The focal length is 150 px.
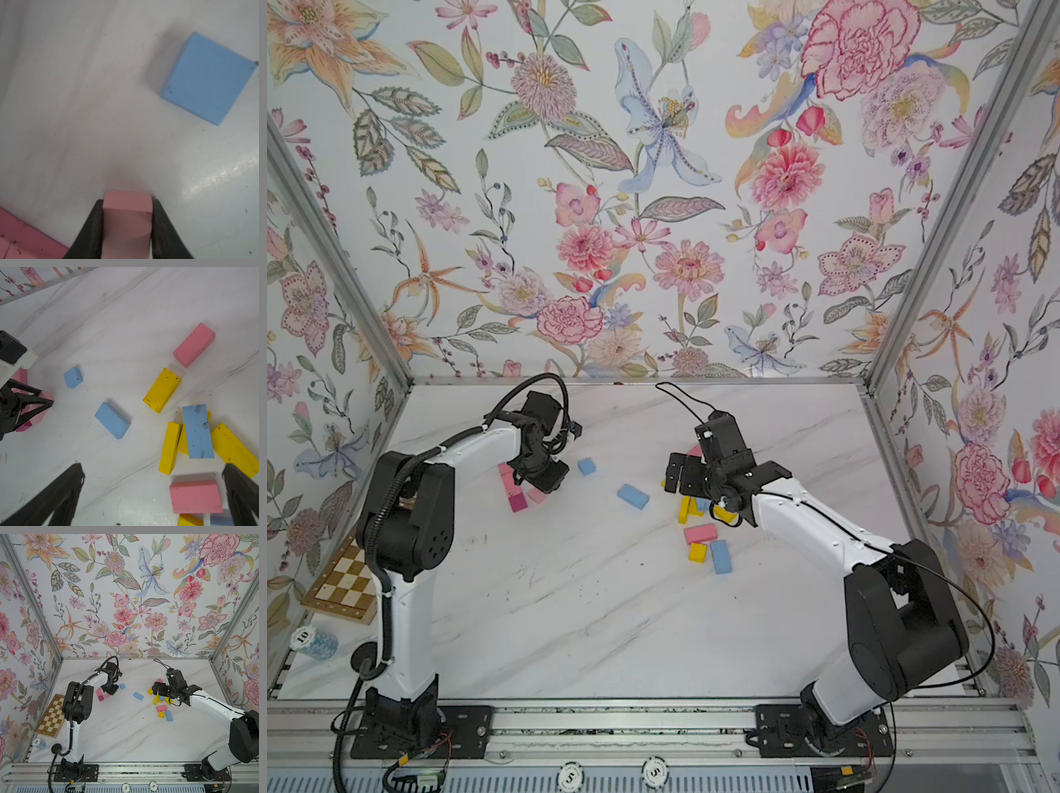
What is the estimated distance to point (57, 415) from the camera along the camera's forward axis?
0.33 m

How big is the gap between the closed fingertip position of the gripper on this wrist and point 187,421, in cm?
10.3

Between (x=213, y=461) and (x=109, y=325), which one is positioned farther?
(x=109, y=325)

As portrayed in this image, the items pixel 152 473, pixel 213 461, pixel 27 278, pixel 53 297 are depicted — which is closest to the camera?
pixel 213 461

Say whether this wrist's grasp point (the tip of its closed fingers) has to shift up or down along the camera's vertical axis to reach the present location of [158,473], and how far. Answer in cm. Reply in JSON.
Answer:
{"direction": "down", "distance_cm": 5.8}

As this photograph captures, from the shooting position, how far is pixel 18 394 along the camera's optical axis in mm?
264

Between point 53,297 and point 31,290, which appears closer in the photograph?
point 53,297

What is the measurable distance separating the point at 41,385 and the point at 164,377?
0.978ft

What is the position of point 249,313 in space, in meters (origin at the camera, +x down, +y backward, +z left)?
(-0.114, -0.185, -0.177)

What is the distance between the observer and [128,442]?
245mm

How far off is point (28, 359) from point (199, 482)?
0.30 m

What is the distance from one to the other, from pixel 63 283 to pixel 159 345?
340 mm

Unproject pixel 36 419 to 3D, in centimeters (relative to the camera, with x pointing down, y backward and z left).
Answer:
(4.4, -34.3, 19.3)

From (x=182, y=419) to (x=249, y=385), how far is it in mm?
101

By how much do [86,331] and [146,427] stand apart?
0.24 m

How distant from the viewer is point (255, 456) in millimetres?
160

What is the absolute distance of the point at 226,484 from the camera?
0.09 m

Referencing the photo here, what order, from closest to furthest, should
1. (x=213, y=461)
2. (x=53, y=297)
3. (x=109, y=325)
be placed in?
(x=213, y=461), (x=109, y=325), (x=53, y=297)

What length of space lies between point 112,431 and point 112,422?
0.01 metres

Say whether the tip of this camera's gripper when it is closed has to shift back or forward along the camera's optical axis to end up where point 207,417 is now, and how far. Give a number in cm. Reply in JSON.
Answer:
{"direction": "forward", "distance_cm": 7.2}

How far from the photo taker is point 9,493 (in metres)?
0.36

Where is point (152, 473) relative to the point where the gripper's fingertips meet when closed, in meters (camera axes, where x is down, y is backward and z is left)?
(0.060, -0.123, -0.020)

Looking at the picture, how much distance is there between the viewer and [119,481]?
0.795 ft

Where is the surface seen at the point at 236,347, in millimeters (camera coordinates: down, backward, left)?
(-66, -187, -156)

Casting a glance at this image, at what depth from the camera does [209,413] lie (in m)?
0.19

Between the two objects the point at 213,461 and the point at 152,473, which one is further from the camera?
the point at 152,473

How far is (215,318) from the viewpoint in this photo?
0.679 ft
